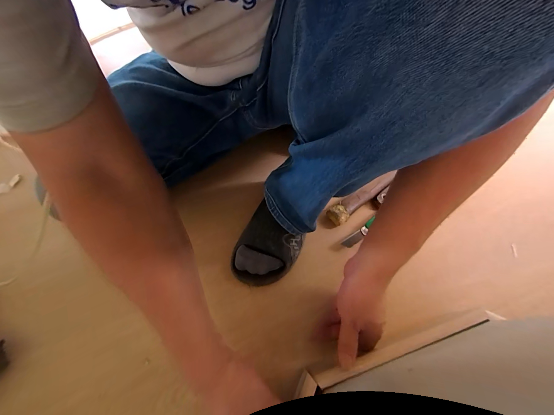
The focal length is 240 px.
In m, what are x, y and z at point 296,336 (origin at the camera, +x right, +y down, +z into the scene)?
(0.031, 0.211, 0.393)

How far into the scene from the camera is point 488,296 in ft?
1.351

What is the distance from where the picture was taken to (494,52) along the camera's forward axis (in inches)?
3.45

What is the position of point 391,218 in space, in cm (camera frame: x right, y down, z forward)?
(13.7, 1.3, 28.9)

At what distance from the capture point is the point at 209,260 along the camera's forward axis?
0.437m

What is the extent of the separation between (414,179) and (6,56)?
359mm

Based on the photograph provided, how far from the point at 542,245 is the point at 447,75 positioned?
0.589m

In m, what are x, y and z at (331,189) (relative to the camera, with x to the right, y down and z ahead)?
(0.054, -0.018, 0.239)

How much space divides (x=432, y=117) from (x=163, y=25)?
283 mm

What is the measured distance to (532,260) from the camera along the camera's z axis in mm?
444

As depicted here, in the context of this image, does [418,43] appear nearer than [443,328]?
Yes

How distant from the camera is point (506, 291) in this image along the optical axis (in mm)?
416

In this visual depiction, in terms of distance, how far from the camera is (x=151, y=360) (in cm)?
37.3

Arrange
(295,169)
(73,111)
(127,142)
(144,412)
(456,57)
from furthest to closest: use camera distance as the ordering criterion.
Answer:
(144,412), (295,169), (127,142), (73,111), (456,57)

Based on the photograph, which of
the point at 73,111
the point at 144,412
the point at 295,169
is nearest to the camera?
the point at 73,111

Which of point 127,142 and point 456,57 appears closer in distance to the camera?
point 456,57

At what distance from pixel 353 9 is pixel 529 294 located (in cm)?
55.2

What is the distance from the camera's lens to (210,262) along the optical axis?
43.5cm

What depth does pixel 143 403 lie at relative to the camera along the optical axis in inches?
13.66

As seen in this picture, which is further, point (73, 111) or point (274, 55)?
point (274, 55)

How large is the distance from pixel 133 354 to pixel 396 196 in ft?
1.476

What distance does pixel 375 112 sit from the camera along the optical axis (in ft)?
0.451

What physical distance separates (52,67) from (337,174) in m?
0.230
